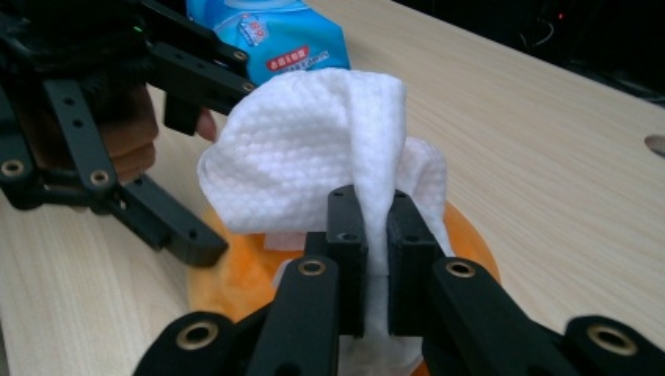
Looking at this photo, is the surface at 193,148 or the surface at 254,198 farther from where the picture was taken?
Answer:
The surface at 193,148
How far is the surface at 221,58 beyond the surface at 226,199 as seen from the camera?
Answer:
Approx. 72 mm
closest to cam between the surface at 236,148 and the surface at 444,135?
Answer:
The surface at 236,148
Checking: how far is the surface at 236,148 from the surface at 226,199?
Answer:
Approx. 16 mm
